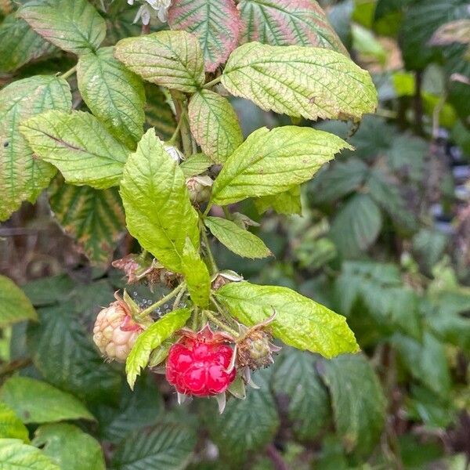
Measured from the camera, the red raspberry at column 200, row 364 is 22.7 centimeters away.
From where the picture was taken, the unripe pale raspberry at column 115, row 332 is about 23.8 centimeters away.
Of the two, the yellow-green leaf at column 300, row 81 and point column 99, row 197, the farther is point column 99, row 197.
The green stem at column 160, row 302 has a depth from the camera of 23.7 centimeters.
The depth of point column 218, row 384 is 23.0 centimeters.
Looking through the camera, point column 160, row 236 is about 23.4 centimeters away.
